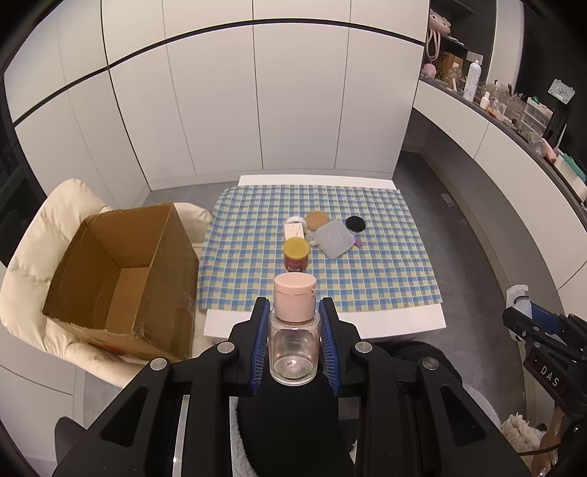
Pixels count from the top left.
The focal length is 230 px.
Operator: Tell me how far into the scene the pink cap located at (295, 298) sits, measured from the camera. Measure in centimeters. No need to be exact. Digits only.
Robot: 10
Operator: Find the depth of the worktop located at (403, 323). Measure in centimeters. No need to be exact. Digits only.
Robot: 43
Operator: Depth to the open brown cardboard box located at (121, 278), please. Measure in centimeters. No need to be exact. Digits only.
Robot: 53
Operator: Camera distance of the spot at (272, 130) (centimeters)? No need to be exact. Digits only.
Robot: 119
Operator: Distance, the open brown cardboard box located at (121, 278) to the pink cap located at (295, 298) (centimeters)? No need to be exact. Digits only.
Robot: 67
Operator: Quick one: depth of the spot at (459, 252) (centimeters)? No need to be exact. Digits only.
Robot: 111
Operator: distance camera the spot at (149, 337)
Measure in centimeters. No need to be exact. Digits only.
Robot: 28
Operator: Depth of the spot at (291, 104) from the viewer (centimeters)? No need to be exact. Digits only.
Robot: 106
